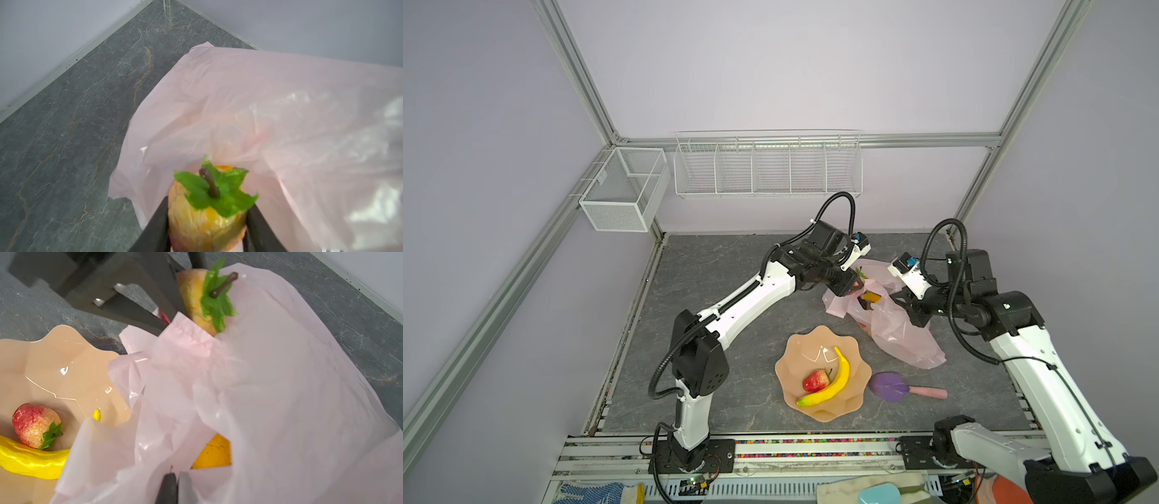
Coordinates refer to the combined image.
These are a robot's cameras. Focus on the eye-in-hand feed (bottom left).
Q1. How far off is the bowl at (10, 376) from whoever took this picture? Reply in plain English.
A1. The bowl at (10, 376) sits about 30.9cm away.

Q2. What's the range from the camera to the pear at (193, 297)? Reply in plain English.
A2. It's roughly 12.3cm from the lens.

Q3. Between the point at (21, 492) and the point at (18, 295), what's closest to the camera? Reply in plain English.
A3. The point at (21, 492) is nearer the lens.

